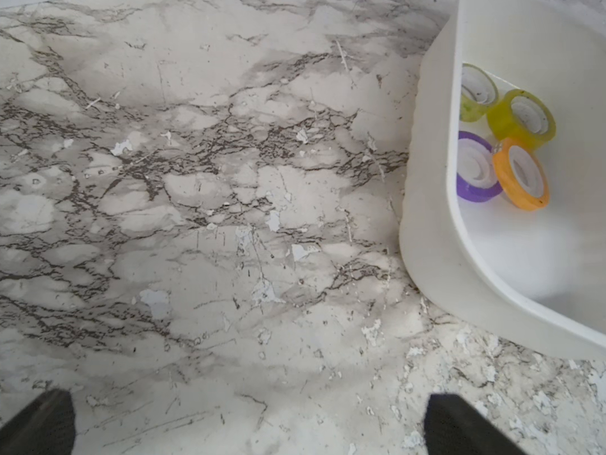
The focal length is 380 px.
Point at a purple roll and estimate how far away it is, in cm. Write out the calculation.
Position in the image: (476, 177)
Endpoints: (479, 136), (479, 202)
Span in pixels = 202 - 136 = 66 px
True span ≈ 4.9 cm
Distance = focal length * true span / span in pixels = 380 * 4.9 / 66 = 28.2 cm
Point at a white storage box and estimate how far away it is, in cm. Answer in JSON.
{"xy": [581, 277], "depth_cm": 25.4}
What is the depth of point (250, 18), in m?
0.291
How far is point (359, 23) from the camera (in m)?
0.320
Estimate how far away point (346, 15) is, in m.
0.320
